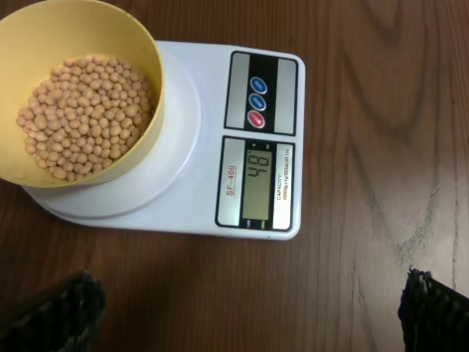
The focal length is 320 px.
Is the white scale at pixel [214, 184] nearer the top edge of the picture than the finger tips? Yes.
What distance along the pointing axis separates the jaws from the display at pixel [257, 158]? 15.5cm forward.
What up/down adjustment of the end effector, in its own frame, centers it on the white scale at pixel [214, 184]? Go 3.5cm down.
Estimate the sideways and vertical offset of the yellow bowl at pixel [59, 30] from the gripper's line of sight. Shift it 12.8cm to the left and 6.7cm up.
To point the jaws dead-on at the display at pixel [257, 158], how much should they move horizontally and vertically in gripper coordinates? It's 0.3cm to the right and 2.1cm down.
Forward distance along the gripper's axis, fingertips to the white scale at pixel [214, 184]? About 13.8cm, forward only.
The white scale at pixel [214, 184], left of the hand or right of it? left
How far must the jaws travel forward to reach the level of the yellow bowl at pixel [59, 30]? 16.1cm more.
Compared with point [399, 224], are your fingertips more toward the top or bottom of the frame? The fingertips are closer to the bottom edge than point [399, 224].
